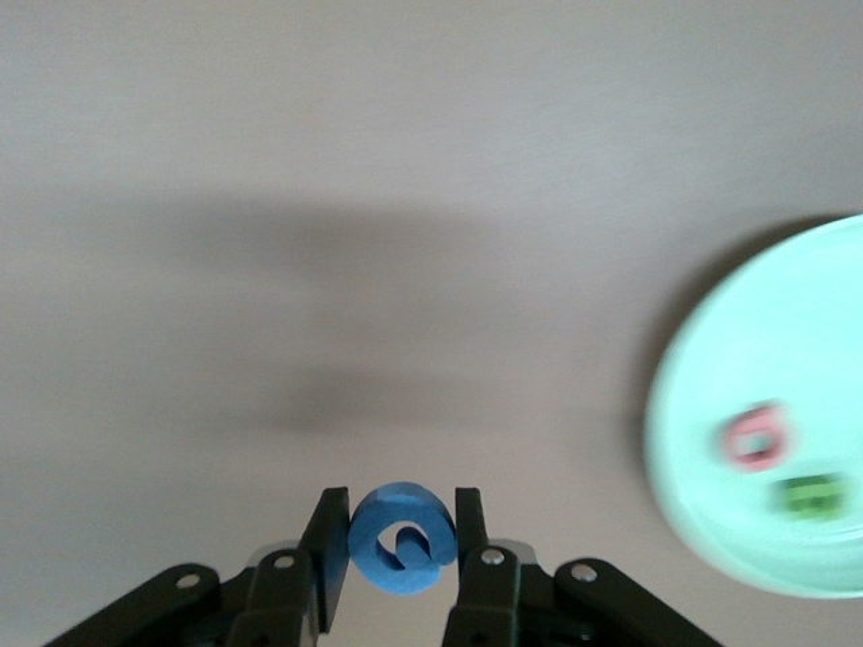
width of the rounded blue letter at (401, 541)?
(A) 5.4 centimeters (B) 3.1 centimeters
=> (B)
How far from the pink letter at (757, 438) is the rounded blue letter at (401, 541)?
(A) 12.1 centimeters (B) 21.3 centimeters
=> (B)
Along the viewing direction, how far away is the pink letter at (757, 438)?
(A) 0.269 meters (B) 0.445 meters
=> (A)
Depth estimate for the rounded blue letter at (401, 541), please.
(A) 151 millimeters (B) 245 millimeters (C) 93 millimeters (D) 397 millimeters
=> (A)
